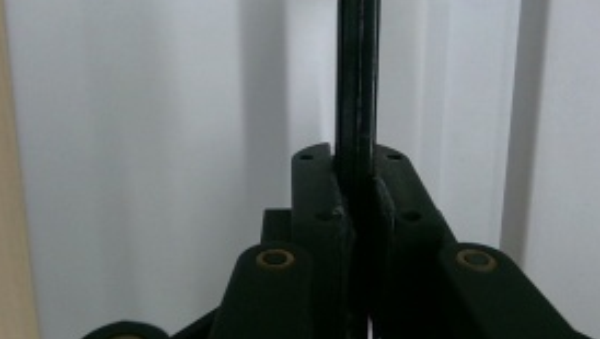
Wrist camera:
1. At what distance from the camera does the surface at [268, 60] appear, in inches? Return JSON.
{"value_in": 11}
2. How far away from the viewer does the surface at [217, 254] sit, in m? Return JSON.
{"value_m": 0.31}
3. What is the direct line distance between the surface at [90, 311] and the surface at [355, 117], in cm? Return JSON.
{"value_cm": 29}
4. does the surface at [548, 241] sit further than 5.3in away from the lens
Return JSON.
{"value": true}
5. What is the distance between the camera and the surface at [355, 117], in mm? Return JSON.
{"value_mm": 91}
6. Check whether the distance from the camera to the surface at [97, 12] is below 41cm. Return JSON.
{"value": true}
